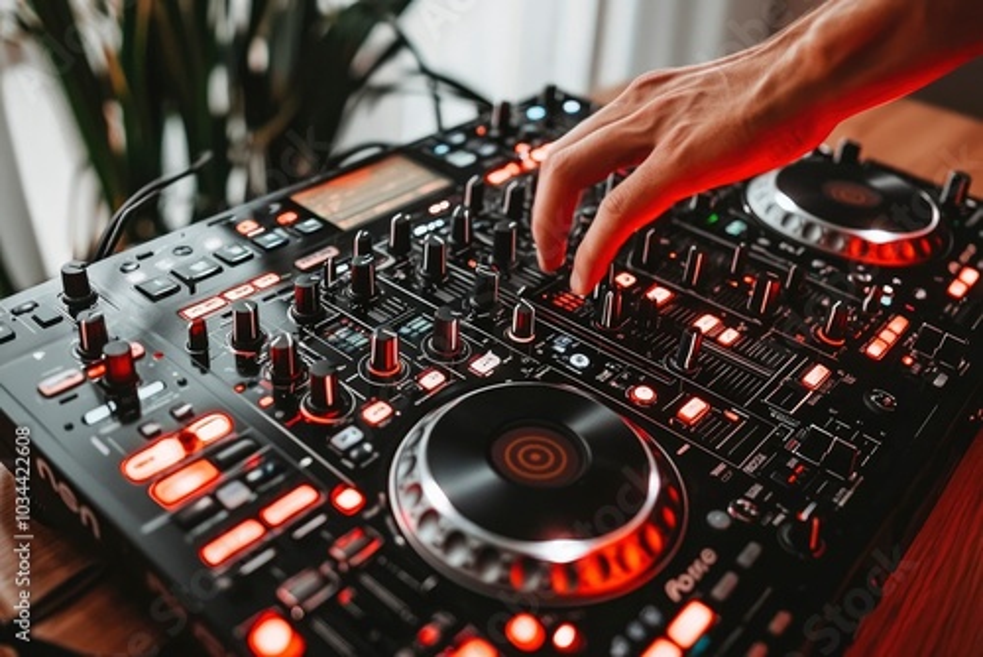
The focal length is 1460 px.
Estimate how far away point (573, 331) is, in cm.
72.6
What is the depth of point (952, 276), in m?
0.80
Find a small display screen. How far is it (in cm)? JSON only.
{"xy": [370, 191], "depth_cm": 82.8}
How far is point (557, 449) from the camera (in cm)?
63.2
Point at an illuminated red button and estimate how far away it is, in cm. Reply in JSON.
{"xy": [183, 482], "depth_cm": 62.1}
